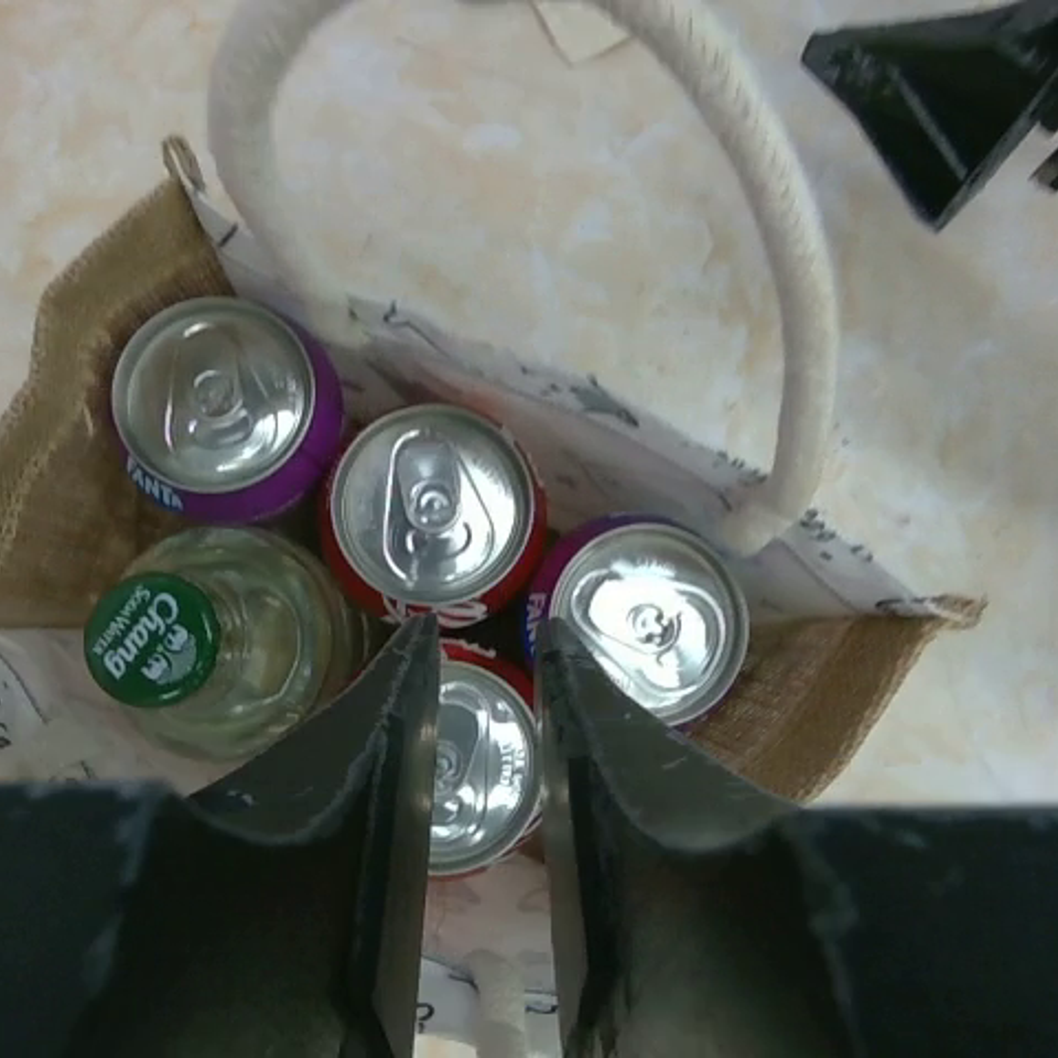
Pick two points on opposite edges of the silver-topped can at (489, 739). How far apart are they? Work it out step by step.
True size ≈ 5.3 cm
Edge pixels: (482, 868), (494, 659)
Size in pixels = √((494 − 482)² + (868 − 659)²) = 209 px
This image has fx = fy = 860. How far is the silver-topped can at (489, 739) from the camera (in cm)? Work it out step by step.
Distance = focal length × true size ÷ size in pixels = 860 × 5.3 ÷ 209 = 21.8 cm
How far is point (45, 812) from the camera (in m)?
0.035
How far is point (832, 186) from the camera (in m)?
0.373
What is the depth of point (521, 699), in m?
0.222
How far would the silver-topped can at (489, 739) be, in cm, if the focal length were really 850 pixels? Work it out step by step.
Distance = focal length × true size ÷ size in pixels = 850 × 5.3 ÷ 209 = 21.6 cm
